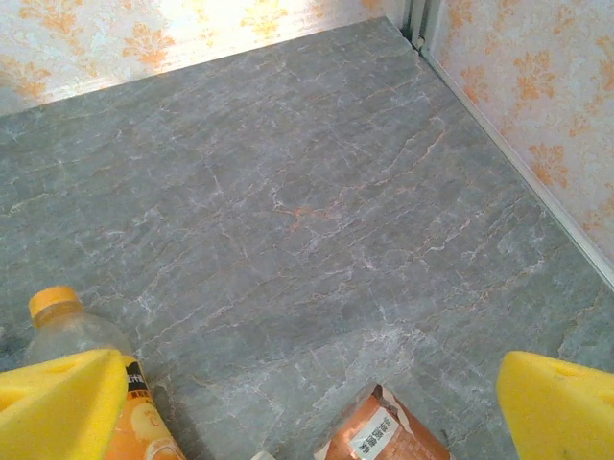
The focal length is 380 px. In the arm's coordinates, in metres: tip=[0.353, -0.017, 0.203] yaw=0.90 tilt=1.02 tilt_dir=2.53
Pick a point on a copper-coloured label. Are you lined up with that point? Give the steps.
Copper-coloured label: at (384, 436)
Where the gripper would land if lowered straight down: (334, 418)
Error right in the picture ≈ 0.025 m
Error up in the picture ≈ -0.009 m
Picture right, in the arm's axes = (cos(yaw), sin(yaw)) = (cos(0.90), sin(0.90)) = (0.622, 0.783)
Picture up, in the arm's axes = (-sin(yaw), cos(yaw)) = (-0.783, 0.622)
Move = error right × picture right + error up × picture up = 0.025 × (0.622, 0.783) + (-0.009) × (-0.783, 0.622) = (0.023, 0.014) m
Target = tip + move = (0.353, -0.017) + (0.023, 0.014) = (0.376, -0.003) m
Length of the move = √(0.023² + 0.014²) = 0.027 m
Lined up (within 0.02 m)? 0.027 ≥ 0.02, so no
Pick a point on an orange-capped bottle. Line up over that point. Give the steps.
Orange-capped bottle: at (67, 321)
Where the gripper would land if lowered straight down: (334, 418)
Error right in the picture ≈ -0.180 m
Error up in the picture ≈ 0.060 m
Picture right, in the arm's axes = (cos(yaw), sin(yaw)) = (cos(0.90), sin(0.90)) = (0.622, 0.783)
Picture up, in the arm's axes = (-sin(yaw), cos(yaw)) = (-0.783, 0.622)
Move = error right × picture right + error up × picture up = -0.180 × (0.622, 0.783) + 0.060 × (-0.783, 0.622) = (-0.159, -0.104) m
Target = tip + move = (0.353, -0.017) + (-0.159, -0.104) = (0.194, -0.121) m
Length of the move = √((-0.159)² + (-0.104)²) = 0.190 m
Lined up before the move (within 0.02 m)? 0.190 ≥ 0.02, so no
